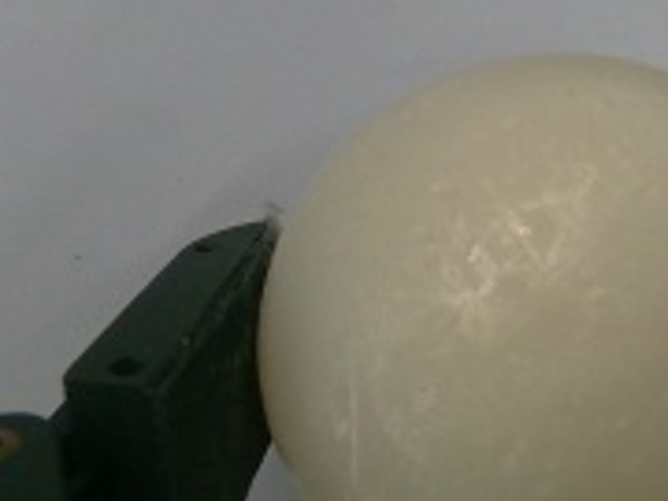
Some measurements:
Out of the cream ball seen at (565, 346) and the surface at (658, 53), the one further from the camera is the surface at (658, 53).
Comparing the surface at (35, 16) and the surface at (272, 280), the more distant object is the surface at (35, 16).
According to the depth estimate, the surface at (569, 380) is 6.9 cm from the camera.
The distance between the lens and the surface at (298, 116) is 14.2 cm.
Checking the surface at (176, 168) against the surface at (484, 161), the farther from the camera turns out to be the surface at (176, 168).
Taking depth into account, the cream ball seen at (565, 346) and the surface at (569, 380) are 0.3 cm apart.
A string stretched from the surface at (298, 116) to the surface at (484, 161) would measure 7.0 cm.
